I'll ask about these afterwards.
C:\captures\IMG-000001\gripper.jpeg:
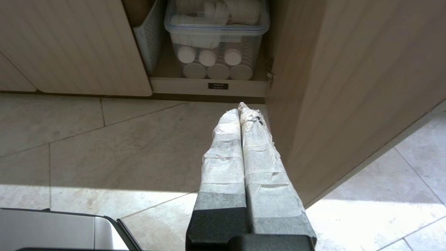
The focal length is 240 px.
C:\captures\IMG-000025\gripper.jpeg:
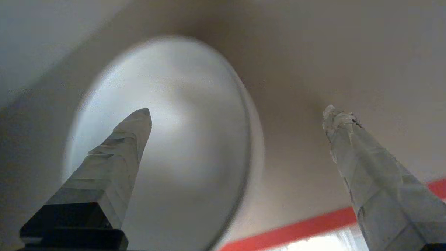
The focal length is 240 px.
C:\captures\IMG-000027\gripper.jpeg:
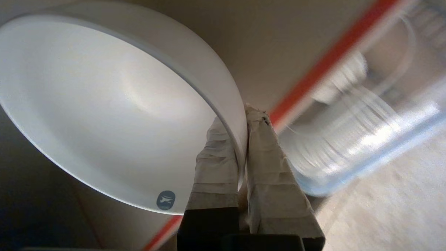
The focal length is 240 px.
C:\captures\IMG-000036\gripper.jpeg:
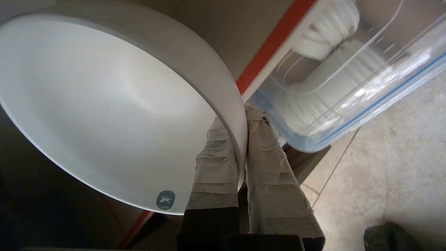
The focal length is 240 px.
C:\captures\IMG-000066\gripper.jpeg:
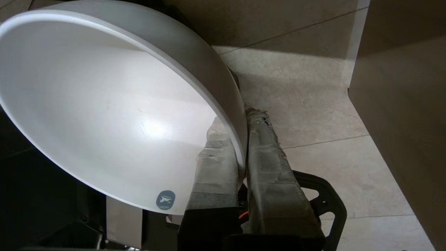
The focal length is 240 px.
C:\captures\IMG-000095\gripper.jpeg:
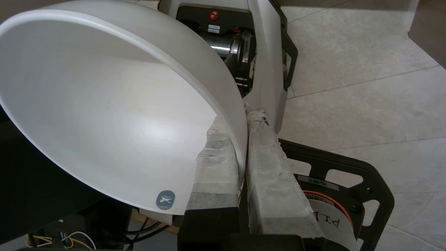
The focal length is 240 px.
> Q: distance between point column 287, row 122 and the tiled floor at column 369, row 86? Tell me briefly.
approx 15.7 in
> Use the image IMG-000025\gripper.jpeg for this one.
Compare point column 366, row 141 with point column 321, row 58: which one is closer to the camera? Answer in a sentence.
Point column 366, row 141 is closer to the camera.
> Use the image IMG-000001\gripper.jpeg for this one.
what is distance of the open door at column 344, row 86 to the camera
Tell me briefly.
Close to 13.9 in.
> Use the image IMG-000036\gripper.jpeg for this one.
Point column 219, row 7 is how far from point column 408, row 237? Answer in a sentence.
I'd say 28.3 in.
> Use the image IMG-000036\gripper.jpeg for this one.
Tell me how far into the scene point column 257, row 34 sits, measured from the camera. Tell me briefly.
Somewhere near 6.2 in.
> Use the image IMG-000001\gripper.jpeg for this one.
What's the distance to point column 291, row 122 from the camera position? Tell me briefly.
About 23.3 in.
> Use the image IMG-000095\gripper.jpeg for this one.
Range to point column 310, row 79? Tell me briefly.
Approximately 42.1 in.
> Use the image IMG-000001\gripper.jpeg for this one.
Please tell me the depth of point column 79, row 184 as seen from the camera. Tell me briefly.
Close to 28.5 in.
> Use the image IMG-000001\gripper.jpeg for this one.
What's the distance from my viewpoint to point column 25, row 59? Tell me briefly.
28.0 in from the camera.
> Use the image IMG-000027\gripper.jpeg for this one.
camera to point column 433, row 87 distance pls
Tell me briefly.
10.0 in.
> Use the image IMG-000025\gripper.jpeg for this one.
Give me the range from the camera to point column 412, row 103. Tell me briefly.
About 5.2 in.
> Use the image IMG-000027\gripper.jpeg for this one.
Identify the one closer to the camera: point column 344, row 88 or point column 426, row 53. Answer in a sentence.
The closer one is point column 426, row 53.
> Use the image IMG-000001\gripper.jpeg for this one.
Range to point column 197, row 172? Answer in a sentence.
It's 29.6 in away.
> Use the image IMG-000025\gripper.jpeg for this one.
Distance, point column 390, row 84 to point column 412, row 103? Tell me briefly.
About 0.6 in, straight-line.
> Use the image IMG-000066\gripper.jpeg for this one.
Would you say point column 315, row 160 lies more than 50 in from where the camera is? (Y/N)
N.
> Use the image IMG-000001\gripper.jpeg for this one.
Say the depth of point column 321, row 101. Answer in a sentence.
The depth is 16.8 in.
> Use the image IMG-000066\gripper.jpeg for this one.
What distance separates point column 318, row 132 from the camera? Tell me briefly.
Approximately 27.3 in.
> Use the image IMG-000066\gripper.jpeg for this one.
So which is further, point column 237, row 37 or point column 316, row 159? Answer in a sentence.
Point column 316, row 159, it's more distant.
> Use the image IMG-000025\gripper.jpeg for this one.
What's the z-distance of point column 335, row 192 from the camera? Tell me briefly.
Roughly 5.6 in from the viewpoint.
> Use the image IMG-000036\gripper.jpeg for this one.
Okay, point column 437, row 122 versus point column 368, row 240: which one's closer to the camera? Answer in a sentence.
Pretty sure it's point column 437, row 122.
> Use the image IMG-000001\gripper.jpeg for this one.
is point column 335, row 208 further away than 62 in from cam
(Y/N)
N.
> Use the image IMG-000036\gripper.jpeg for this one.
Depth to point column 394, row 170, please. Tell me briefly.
22.3 in.
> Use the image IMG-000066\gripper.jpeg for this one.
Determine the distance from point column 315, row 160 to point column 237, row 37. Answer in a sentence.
I'd say 17.2 in.
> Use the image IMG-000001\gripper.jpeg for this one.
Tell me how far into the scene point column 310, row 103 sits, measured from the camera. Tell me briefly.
About 18.7 in.
